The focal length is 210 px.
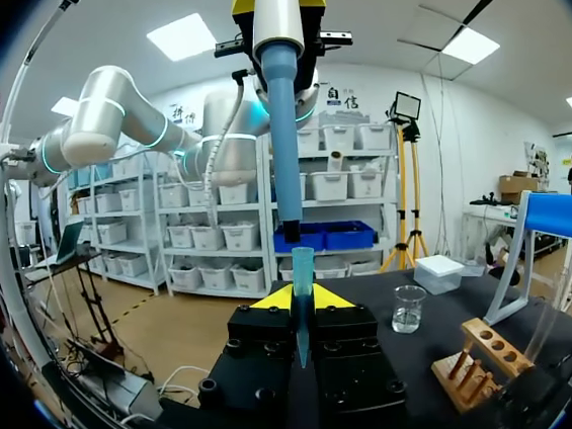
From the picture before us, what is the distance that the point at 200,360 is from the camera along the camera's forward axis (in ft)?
3.60

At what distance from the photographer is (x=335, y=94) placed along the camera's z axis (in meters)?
2.14

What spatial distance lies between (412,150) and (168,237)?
9.511ft

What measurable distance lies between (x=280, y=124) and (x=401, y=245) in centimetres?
183.0

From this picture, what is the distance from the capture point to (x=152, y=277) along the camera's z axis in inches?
79.31

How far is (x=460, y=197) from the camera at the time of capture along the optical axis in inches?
81.64

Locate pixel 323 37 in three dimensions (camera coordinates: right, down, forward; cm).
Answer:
(3.2, -17.1, 15.3)

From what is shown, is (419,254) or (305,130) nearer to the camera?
(305,130)

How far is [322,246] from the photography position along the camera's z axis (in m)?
1.75

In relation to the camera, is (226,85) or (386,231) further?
(226,85)

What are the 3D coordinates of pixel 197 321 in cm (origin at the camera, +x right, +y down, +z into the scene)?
(-78.7, 93.1, 159.4)

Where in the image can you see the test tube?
(300, 322)

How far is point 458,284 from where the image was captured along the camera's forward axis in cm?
41.8

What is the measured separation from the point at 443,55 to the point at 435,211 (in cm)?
198.1

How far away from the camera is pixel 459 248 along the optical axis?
2.13m

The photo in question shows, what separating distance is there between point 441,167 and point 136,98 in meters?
2.79

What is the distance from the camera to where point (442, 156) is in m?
2.06

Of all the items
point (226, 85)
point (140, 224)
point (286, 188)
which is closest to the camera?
point (286, 188)
